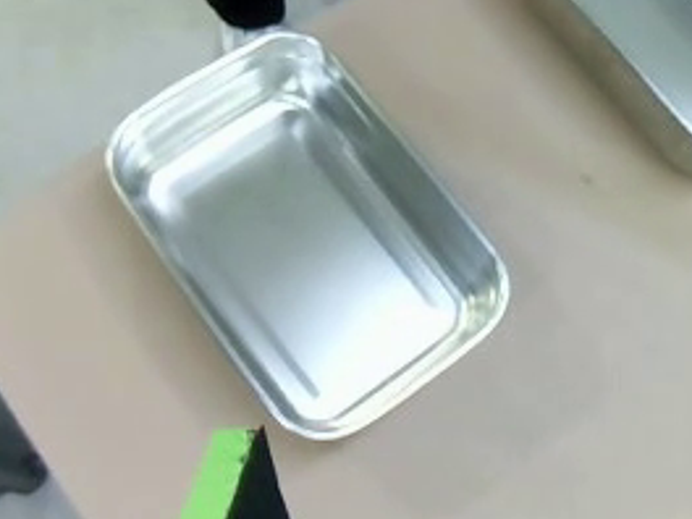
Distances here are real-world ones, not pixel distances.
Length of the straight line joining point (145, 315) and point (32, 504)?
The distance separating point (145, 315) and point (32, 504) is roughly 936 millimeters.
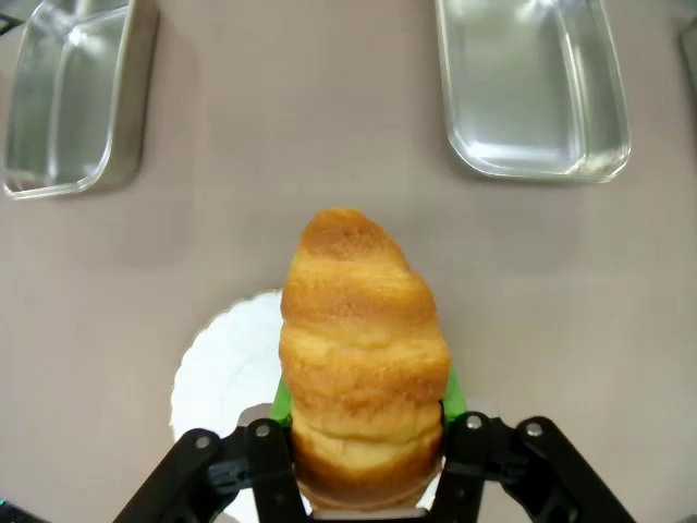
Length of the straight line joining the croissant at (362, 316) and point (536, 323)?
The distance separating the croissant at (362, 316) and point (536, 323) is roughly 215 millimeters.
